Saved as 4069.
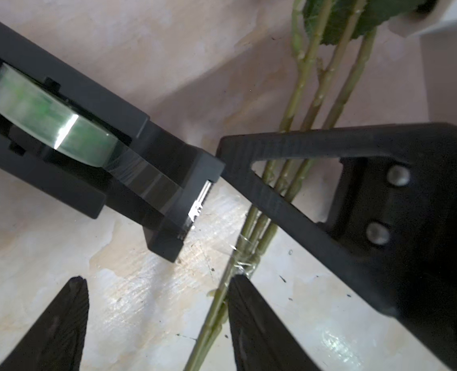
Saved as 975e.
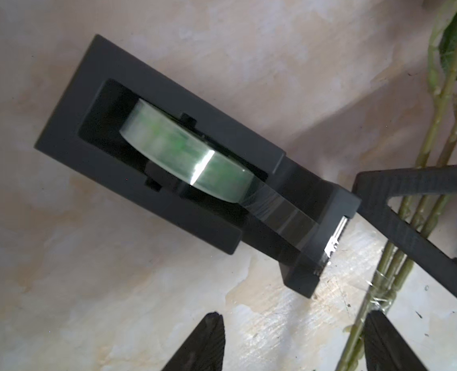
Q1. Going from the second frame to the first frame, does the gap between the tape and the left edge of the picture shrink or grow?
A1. shrink

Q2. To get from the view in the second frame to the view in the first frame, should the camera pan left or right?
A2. right

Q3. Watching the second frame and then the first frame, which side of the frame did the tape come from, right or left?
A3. right

